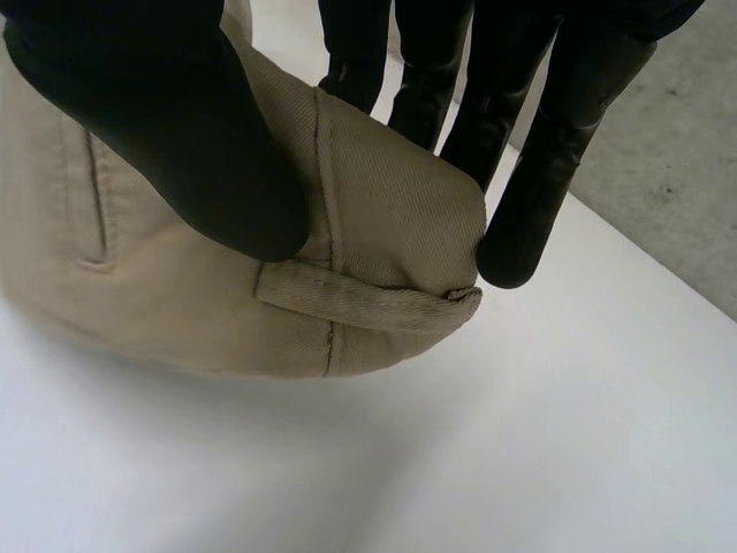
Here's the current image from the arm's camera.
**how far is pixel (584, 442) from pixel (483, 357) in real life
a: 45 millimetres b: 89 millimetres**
b

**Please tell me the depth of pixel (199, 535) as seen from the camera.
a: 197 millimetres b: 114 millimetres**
a

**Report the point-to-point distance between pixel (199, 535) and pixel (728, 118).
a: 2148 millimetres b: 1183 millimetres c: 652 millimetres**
c

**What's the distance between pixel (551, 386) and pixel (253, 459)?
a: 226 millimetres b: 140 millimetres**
a

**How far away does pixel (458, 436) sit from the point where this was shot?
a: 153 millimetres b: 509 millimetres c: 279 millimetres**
c

